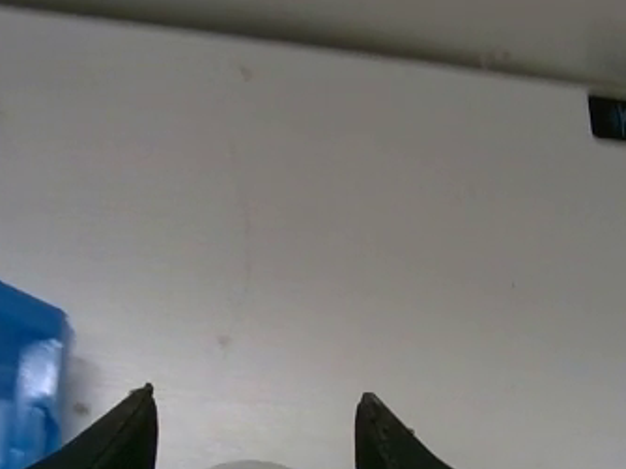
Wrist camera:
### Let me know the depth of point [249, 174]. In centimetres, please. Round it. Just the number.
40

### What's the camera's distance to point [283, 40] (centimetres)? Round it. Just the number.
45

### Guess how far point [359, 157] is from the lens. In centimetres, please. Round it. Just the number.
41

